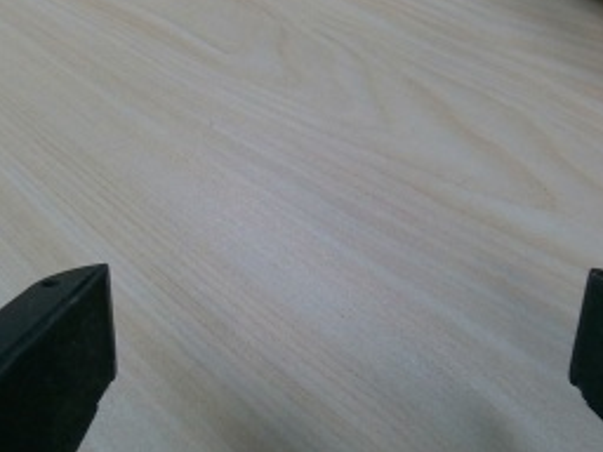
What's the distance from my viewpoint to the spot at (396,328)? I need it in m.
Looks like 0.133 metres.

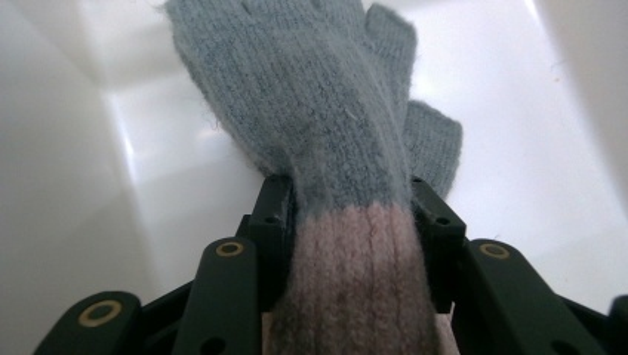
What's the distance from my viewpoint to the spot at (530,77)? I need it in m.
Looks like 0.154 metres.

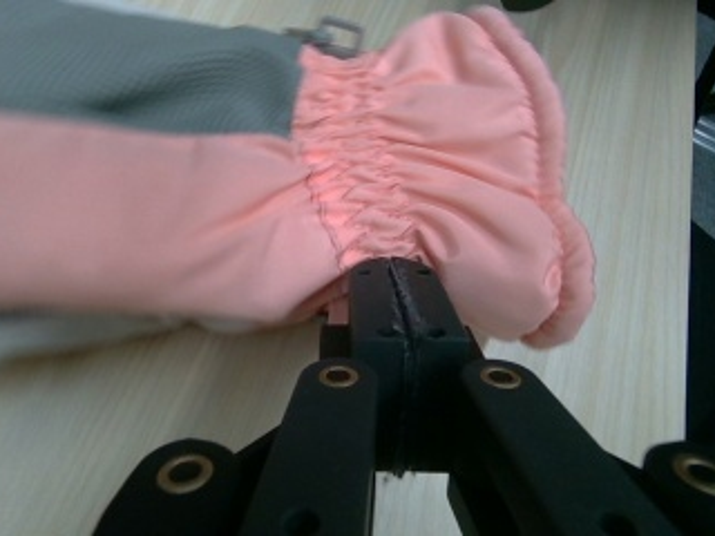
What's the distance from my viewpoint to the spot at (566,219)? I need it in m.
Looks like 0.126 metres.

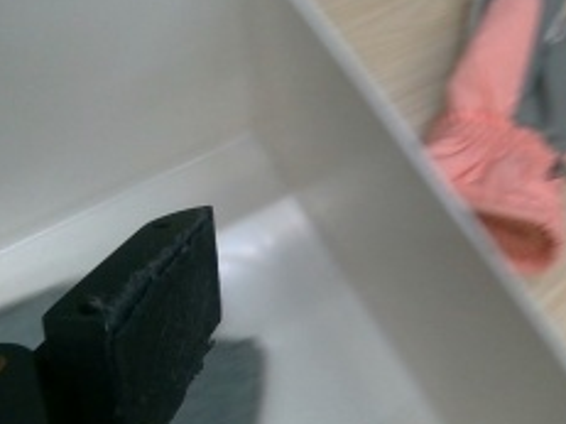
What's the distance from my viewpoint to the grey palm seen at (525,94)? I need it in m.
Looks like 0.286 metres.

